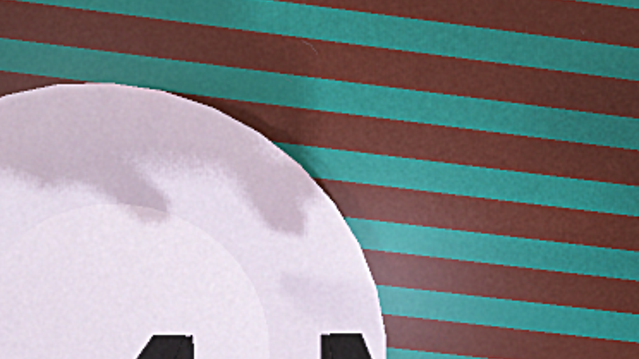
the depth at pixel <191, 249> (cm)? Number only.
20.0
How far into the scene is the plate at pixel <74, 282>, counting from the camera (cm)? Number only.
19.9
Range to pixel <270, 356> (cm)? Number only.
20.7
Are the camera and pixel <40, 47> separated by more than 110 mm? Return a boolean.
True
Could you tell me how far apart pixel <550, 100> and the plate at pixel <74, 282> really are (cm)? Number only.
20.7
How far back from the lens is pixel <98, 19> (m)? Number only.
0.192
